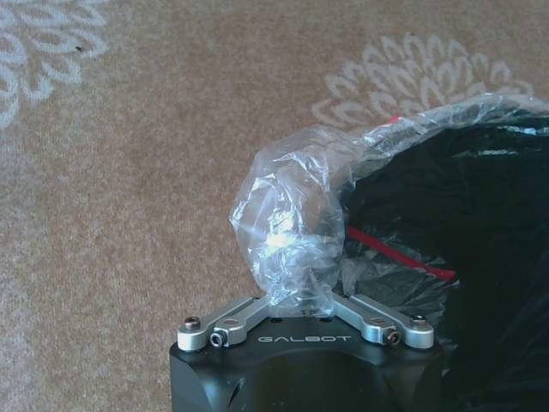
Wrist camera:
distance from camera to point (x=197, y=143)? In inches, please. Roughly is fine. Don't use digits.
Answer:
Eighteen inches.
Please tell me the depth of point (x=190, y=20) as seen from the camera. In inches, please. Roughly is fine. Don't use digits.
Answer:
Twenty inches.
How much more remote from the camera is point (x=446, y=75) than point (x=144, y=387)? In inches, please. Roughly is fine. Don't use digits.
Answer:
Eight inches.
